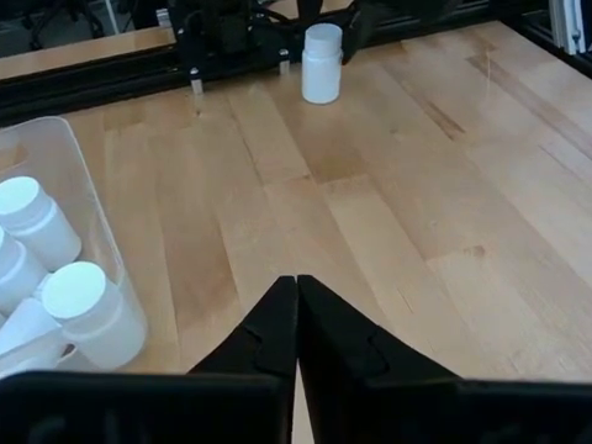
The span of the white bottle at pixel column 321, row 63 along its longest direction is 8cm.
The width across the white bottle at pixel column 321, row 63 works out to 4cm.
